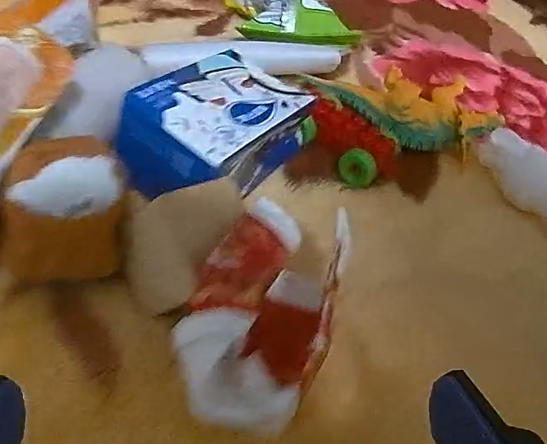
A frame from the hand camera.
Question: the spot at (158, 149) or the spot at (100, 329) nearer to camera
Answer: The spot at (100, 329)

Question: need distance the spot at (314, 402) to the spot at (411, 324)
Answer: Around 5.8 cm

Question: Which of the two, the spot at (411, 324) or the spot at (410, 390), is further from the camera?
Answer: The spot at (411, 324)

Question: In this picture, how far from the camera is the spot at (314, 402)?
Answer: Around 14.3 cm

Question: Can you estimate how far the spot at (443, 193) is from the spot at (100, 329)?
Answer: Around 19.7 cm

Question: How far into the scene is the spot at (443, 193), counting from the camera?
Answer: Around 27.2 cm

